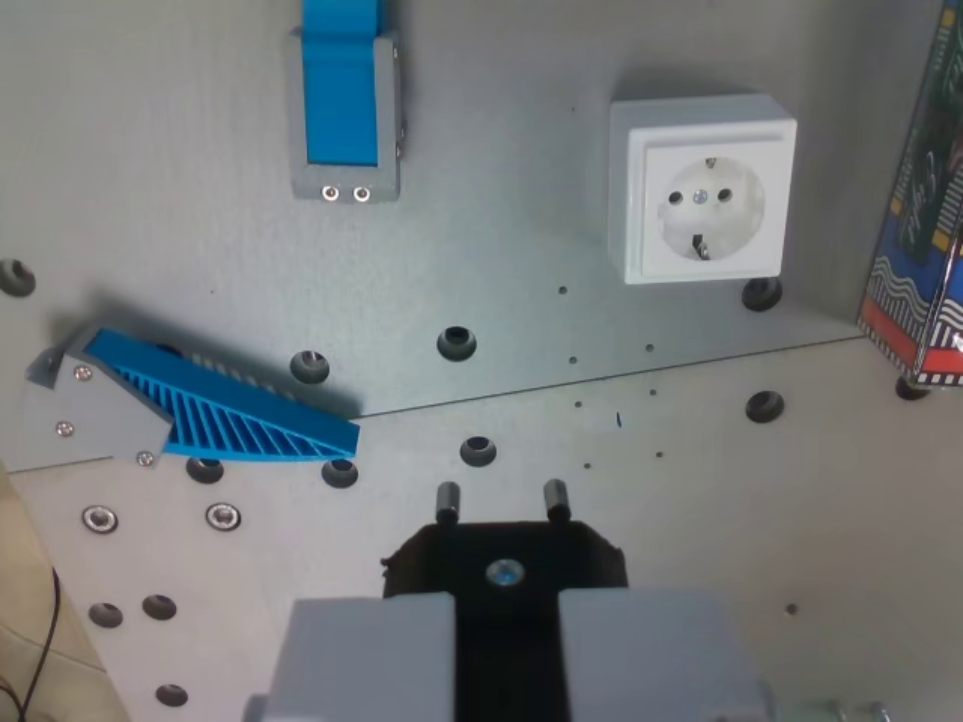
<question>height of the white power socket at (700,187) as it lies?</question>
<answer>roughly 52 millimeters</answer>
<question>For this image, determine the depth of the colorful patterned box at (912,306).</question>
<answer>roughly 369 millimeters</answer>
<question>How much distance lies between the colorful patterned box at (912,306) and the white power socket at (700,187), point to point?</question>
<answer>roughly 100 millimeters</answer>
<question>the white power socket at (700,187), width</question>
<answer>roughly 68 millimeters</answer>
